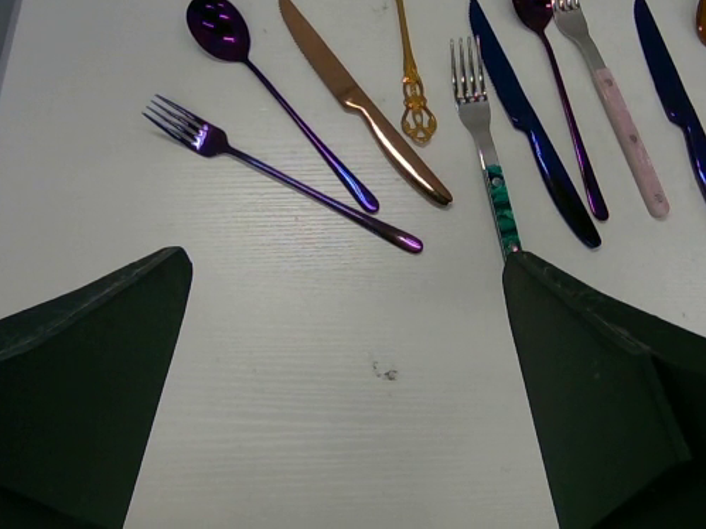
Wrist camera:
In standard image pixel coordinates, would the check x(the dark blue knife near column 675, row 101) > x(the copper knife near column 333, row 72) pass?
yes
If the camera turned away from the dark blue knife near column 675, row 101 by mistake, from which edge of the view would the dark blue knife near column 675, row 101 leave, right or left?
right
